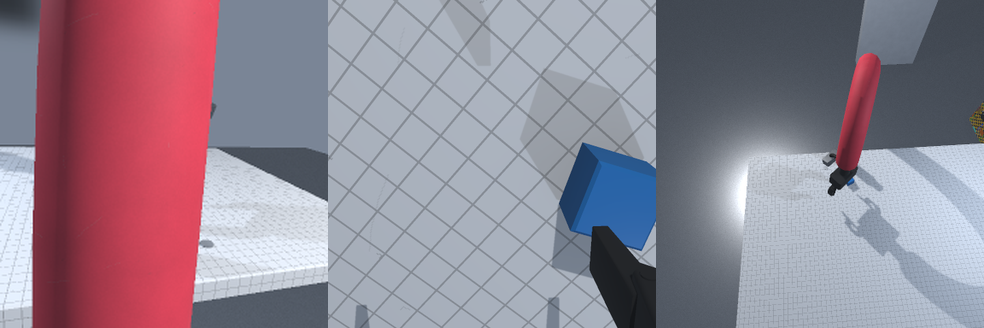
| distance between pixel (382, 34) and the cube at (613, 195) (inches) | 5 |
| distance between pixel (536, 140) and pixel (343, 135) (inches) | 4 |
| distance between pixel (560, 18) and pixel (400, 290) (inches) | 6 |
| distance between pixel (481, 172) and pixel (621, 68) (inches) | 3 |
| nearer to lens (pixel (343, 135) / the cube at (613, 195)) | cube at (613, 195) |
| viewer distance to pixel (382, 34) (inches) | 7 |
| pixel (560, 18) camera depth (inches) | 7 |
